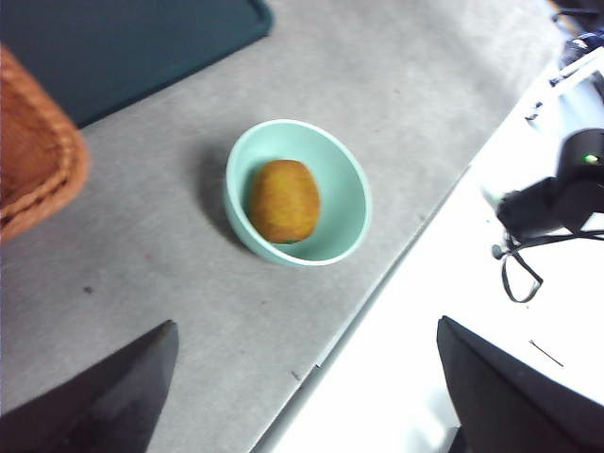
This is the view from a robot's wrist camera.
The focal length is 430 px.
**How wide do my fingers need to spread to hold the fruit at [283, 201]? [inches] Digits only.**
2.2

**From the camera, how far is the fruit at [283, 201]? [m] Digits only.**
0.326

